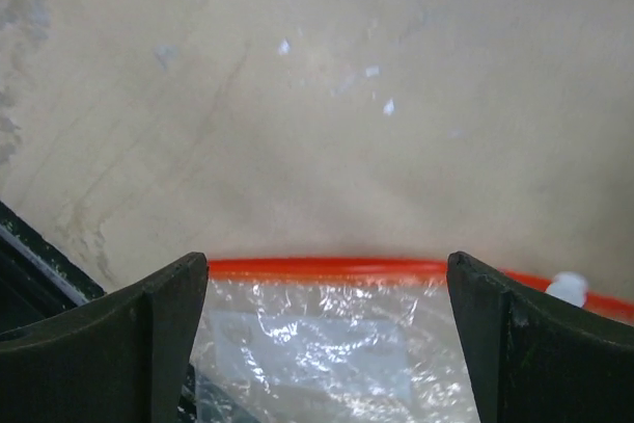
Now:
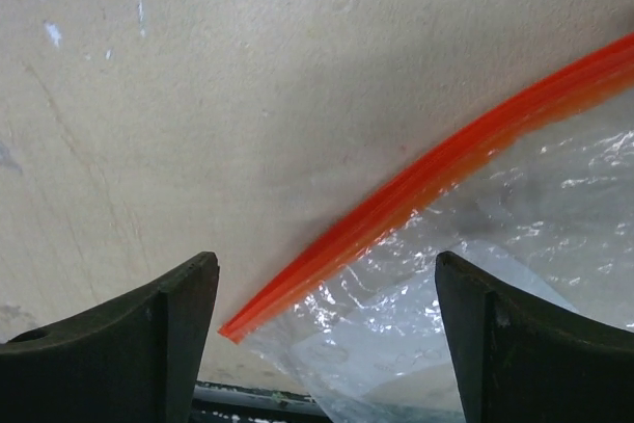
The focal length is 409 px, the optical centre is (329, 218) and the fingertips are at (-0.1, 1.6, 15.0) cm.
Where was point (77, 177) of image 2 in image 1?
[200, 108]
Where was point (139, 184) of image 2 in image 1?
[235, 147]
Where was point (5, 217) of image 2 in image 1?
[109, 78]
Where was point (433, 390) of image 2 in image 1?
[281, 411]
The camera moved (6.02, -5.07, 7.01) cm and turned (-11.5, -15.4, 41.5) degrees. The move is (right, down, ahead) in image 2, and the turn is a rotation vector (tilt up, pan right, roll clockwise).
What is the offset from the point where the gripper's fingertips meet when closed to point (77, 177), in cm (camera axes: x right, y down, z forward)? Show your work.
In image 1: (200, 108)
Lens distortion: small
Without the rotation = (200, 108) rotated by (11.5, 15.4, -41.5) degrees = (235, 109)
Parallax in x = 235 − 77 = 158 px
Pixels from centre = 235 − 329 = -94 px
Depth = (focal length × move right − pixels from centre × move ahead) ÷ parallax = (409 × 6.02 − (-94) × 7.01) ÷ 158 = (2462.18 − (-658.94)) ÷ 158 = 3121.12 ÷ 158 = 19.8 cm
Right of the camera ≈ -12.4 cm
Down from the camera ≈ -2.0 cm
Offset = (right, down, depth) − fingertips = (-12.4, -2.0, 19.8) − (-0.1, 1.6, 15.0) = (-12.3, -3.6, 4.8) cm
Would closing now pinch that exact spot? no
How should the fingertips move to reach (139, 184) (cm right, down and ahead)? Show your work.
In image 1: (235, 147)
Lens distortion: small
Without the rotation = (235, 147) rotated by (11.5, 15.4, -41.5) degrees = (284, 114)
Parallax in x = 284 − 139 = 145 px
Pixels from centre = 284 − 329 = -45 px
Depth = (focal length × move right − pixels from centre × move ahead) ÷ parallax = (409 × 6.02 − (-45) × 7.01) ÷ 145 = (2462.18 − (-315.45)) ÷ 145 = 2777.63 ÷ 145 = 19.2 cm
Right of the camera = (x − centre x) × depth ÷ focal length = (139 − 329) × 19.2 ÷ 409 = -8.9 cm
Down from the camera = (y − centre y) × depth ÷ focal length = (184 − 218) × 19.2 ÷ 409 = -1.6 cm
Offset = (right, down, depth) − fingertips = (-8.9, -1.6, 19.2) − (-0.1, 1.6, 15.0) = (-8.8, -3.2, 4.2) cm
Would closing now pinch that exact spot? no
